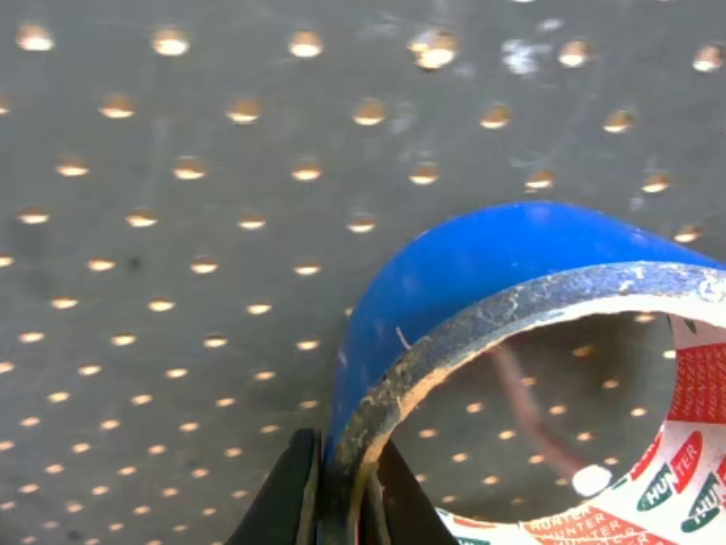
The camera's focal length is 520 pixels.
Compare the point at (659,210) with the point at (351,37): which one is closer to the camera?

the point at (351,37)

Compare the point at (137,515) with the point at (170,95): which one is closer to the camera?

the point at (170,95)

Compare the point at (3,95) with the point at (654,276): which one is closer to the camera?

the point at (654,276)

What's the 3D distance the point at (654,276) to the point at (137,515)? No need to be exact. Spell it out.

two hundred two millimetres

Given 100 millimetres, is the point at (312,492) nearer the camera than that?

yes

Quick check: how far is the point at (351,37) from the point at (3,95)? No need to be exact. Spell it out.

seventy-two millimetres

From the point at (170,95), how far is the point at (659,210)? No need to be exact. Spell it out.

one hundred nineteen millimetres

